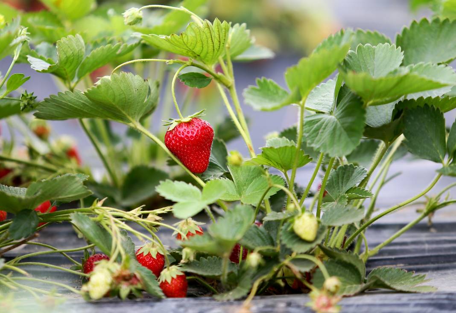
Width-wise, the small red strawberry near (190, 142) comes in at 3.1 centimeters.
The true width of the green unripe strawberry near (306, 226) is 1.6 centimeters.
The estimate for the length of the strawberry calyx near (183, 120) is 2.8 centimeters.
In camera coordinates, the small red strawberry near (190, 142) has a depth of 46.2 centimeters.
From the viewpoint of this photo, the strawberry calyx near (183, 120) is 46.8 centimeters away.
